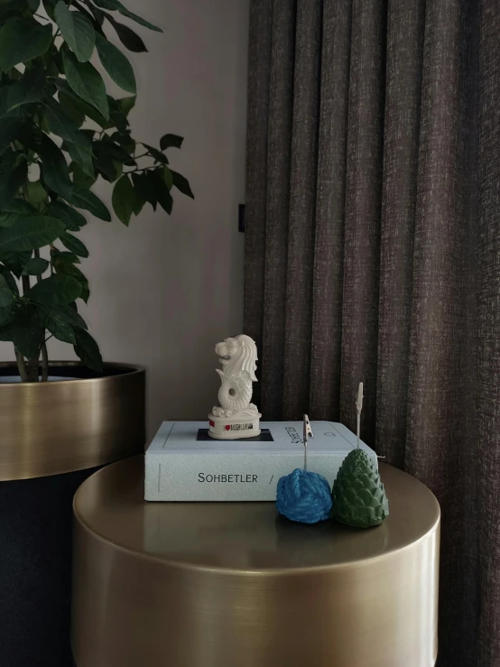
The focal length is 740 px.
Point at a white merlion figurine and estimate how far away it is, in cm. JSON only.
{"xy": [236, 391], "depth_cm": 80.3}
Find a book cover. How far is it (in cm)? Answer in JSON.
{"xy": [240, 459], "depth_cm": 70.7}
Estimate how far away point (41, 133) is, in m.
0.754
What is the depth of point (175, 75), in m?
1.199
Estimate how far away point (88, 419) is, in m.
0.805
